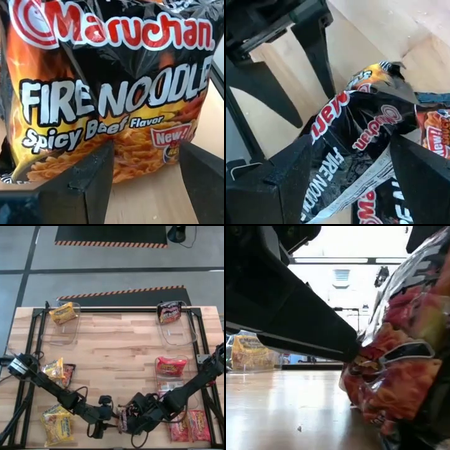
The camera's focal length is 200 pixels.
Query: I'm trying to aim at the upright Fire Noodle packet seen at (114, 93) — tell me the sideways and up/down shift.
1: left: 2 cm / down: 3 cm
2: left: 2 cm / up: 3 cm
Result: 2
